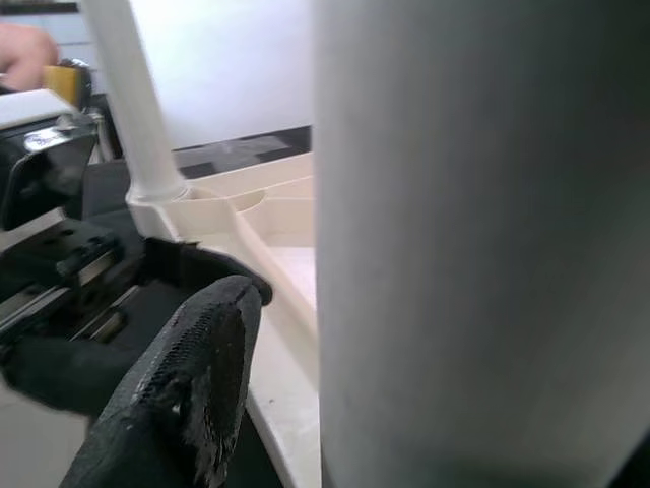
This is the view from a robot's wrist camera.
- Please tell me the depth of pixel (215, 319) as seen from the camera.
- Estimated at 7.3 cm.
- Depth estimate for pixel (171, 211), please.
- Roughly 33.1 cm from the viewpoint.
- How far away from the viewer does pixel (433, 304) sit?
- 6.3 cm, roughly.
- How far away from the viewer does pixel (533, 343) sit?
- Roughly 6.1 cm from the viewpoint.
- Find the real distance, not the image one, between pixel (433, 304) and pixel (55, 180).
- roughly 15.9 cm
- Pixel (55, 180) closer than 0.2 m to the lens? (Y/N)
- Y
